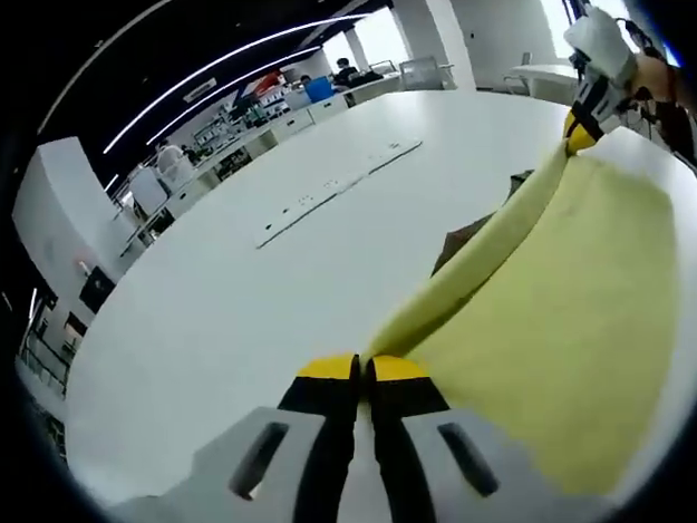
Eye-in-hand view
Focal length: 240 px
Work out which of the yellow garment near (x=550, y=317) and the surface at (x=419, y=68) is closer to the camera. the yellow garment near (x=550, y=317)
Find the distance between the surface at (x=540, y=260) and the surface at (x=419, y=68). 289.2 cm
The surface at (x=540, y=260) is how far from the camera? 11.8 cm
